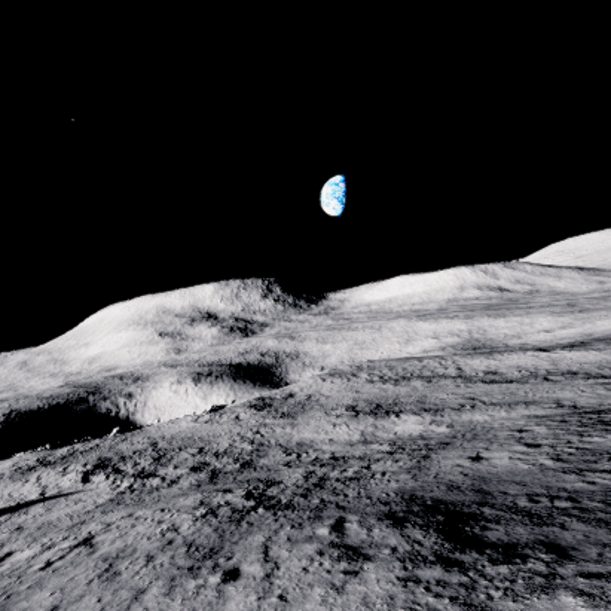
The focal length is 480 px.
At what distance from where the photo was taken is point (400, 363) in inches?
2846

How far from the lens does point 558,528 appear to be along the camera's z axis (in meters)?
10.3

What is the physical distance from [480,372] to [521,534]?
47.9 meters

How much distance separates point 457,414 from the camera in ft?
118

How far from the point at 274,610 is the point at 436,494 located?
7.79 metres

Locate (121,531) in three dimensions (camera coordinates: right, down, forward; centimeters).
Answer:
(-668, 822, 1676)

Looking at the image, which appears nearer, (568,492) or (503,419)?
(568,492)

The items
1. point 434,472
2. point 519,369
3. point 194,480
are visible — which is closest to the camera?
point 434,472

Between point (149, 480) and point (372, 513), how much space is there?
21031 millimetres

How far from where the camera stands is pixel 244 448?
3549cm

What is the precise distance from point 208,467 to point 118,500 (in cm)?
703

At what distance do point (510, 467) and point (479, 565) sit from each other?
9.03 m

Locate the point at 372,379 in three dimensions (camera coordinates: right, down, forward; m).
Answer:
(8.36, 9.84, 61.76)

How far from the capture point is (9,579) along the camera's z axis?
13272mm

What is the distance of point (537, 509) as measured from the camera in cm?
1192

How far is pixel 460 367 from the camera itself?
6071cm

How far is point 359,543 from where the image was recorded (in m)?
11.3

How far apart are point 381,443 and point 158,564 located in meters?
19.7

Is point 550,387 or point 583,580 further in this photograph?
point 550,387

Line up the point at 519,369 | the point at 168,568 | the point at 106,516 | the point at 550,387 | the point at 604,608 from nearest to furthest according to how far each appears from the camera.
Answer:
the point at 604,608, the point at 168,568, the point at 106,516, the point at 550,387, the point at 519,369

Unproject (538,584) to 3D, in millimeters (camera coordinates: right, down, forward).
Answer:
(3653, 4454, 7805)

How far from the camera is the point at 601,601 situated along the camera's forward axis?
6.94m
